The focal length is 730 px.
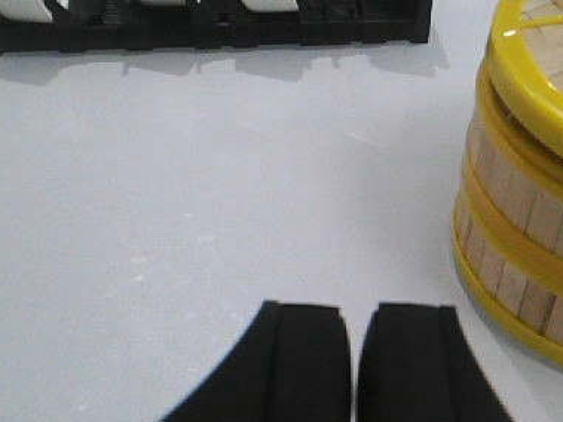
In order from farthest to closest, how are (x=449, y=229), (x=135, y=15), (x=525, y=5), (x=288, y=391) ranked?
(x=135, y=15)
(x=449, y=229)
(x=525, y=5)
(x=288, y=391)

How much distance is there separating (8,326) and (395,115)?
1.073 feet

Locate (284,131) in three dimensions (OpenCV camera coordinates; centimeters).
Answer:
(0.2, -6.4, 58.5)

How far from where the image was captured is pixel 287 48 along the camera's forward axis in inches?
26.56

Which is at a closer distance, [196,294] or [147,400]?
[147,400]

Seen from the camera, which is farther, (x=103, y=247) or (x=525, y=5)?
(x=103, y=247)

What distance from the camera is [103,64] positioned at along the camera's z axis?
26.03 inches

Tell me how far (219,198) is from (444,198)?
0.163 metres

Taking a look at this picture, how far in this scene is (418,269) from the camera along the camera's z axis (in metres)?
0.471

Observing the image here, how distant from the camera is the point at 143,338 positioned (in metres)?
0.442

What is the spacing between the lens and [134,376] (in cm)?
42.3

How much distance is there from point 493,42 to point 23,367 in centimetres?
31.8

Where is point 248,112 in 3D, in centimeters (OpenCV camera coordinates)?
(-2.7, -8.2, 60.5)

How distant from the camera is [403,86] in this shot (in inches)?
24.59

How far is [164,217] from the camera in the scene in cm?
51.7

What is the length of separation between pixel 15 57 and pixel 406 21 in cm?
35.1

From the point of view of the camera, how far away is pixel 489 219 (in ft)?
1.324

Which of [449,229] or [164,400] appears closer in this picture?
[164,400]

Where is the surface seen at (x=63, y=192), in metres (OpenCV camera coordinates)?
(-0.155, -0.014, 0.541)

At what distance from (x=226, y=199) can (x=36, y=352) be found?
0.161 meters

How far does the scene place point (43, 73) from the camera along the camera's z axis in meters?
0.654

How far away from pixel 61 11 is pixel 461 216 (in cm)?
40.9

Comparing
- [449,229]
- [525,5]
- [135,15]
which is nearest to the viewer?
[525,5]
